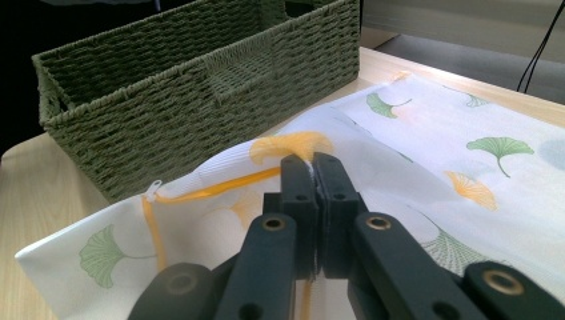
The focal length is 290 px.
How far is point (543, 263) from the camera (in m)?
0.205
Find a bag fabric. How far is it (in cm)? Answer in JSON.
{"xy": [452, 162], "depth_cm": 28.7}
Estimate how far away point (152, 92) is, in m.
0.273
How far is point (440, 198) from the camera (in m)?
0.258
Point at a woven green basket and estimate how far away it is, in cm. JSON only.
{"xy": [171, 87], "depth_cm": 28.1}
